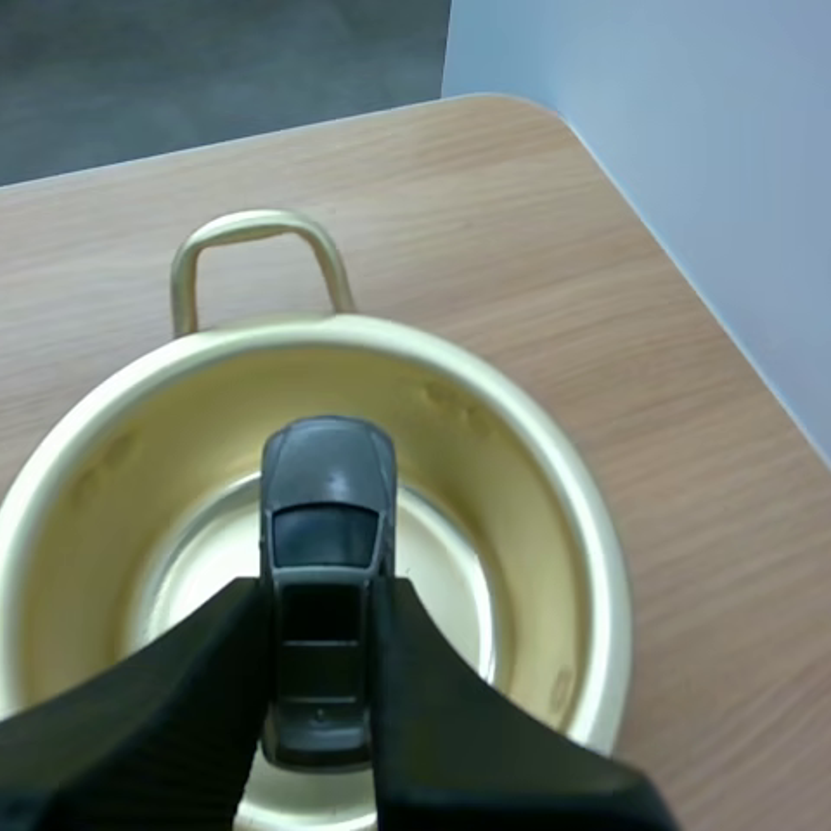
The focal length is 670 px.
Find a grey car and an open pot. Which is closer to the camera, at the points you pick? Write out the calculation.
Grey car: pixel (328, 502), depth ≈ 11.8 cm
Open pot: pixel (565, 554), depth ≈ 18.0 cm
Comparison: 11.8 < 18.0
Closer to the camera: grey car
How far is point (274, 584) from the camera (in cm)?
11.3
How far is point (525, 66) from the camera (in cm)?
39.6
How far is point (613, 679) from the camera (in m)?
0.162
